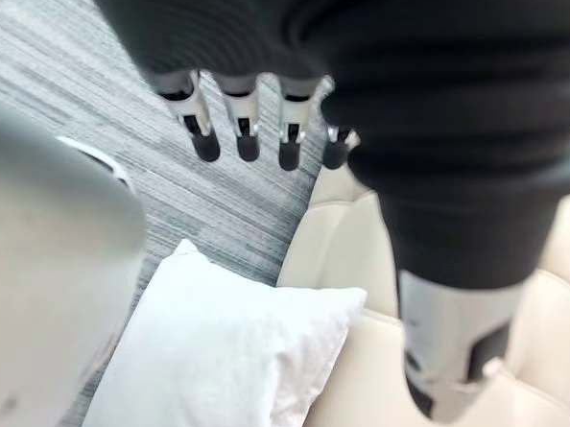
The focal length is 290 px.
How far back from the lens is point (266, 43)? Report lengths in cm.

6.0

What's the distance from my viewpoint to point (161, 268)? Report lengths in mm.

530

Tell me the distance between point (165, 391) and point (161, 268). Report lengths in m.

0.243

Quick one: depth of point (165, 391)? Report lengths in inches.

13.0

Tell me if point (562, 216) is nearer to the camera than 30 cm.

No

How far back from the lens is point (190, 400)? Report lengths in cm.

30.5

